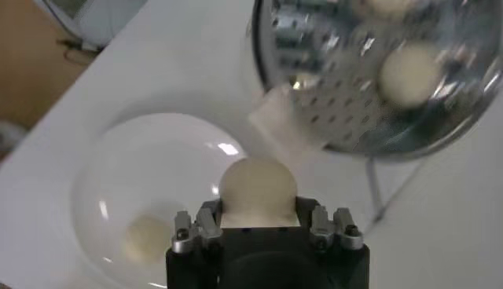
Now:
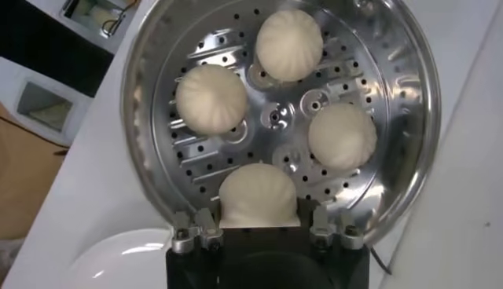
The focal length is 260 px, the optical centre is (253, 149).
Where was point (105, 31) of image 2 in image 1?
out of view
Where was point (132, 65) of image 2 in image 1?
out of view
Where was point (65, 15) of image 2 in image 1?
out of view
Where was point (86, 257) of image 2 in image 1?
[126, 127]
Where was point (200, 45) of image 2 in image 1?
out of view
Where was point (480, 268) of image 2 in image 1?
[460, 221]
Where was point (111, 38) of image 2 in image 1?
out of view
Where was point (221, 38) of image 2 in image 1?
out of view
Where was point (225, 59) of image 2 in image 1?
out of view
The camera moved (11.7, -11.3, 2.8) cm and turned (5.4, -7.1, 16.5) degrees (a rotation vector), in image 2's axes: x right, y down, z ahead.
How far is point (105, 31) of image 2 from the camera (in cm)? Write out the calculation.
Match in image 1: out of view, so can't triangulate
Depth ≈ 100.6 cm
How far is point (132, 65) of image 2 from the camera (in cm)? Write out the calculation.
Match in image 1: out of view, so can't triangulate
Depth ≈ 22.7 cm
